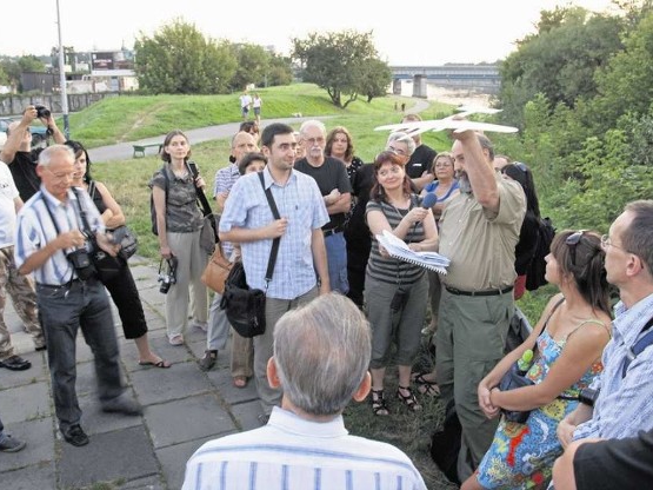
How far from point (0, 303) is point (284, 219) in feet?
8.50

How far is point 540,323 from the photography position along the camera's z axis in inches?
108

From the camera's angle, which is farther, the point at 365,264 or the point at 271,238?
the point at 365,264

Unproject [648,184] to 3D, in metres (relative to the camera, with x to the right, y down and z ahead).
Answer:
(2.98, -0.56, 5.39)

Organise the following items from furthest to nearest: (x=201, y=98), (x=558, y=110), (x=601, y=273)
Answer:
(x=201, y=98), (x=558, y=110), (x=601, y=273)

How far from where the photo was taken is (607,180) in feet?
19.5

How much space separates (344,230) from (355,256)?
239 millimetres

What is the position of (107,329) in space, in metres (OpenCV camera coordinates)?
(-1.43, 0.55, 3.85)

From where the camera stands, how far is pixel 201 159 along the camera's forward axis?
56.7ft

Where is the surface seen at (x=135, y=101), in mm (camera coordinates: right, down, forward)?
(-11074, -8308, 34187)

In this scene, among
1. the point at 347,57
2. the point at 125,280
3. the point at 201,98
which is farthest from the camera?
the point at 347,57

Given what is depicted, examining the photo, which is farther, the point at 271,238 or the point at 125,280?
the point at 125,280

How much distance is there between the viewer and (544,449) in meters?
2.54

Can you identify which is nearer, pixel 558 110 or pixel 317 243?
pixel 317 243

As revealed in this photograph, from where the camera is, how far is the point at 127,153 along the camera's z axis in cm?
2089

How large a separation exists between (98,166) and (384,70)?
3769cm

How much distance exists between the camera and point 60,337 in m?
3.56

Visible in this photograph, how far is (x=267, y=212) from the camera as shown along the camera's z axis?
12.1ft

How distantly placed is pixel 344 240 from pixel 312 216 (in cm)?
93

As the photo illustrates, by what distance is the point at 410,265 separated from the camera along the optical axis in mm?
3848

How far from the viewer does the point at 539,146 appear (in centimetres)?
1047

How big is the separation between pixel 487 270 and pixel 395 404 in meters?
1.41

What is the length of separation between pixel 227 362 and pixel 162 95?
124ft
